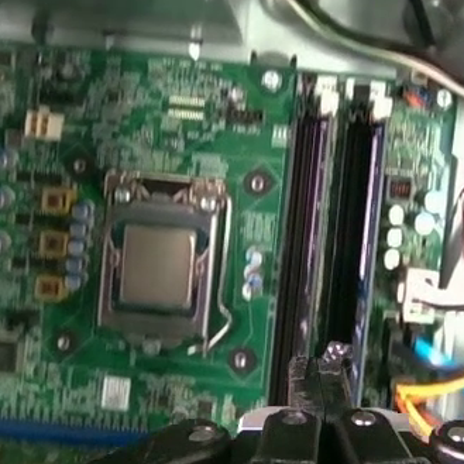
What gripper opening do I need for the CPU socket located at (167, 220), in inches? 1.9
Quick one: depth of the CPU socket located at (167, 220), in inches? 9.1
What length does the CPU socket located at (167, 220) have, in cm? 6.9
